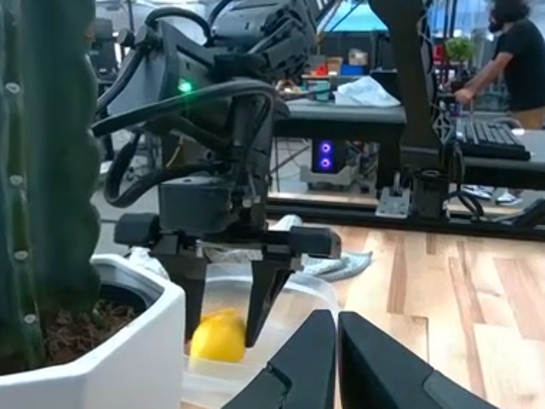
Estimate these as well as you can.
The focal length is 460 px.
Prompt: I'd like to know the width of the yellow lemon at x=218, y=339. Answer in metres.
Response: 0.039m

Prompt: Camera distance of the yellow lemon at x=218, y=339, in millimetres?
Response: 352mm

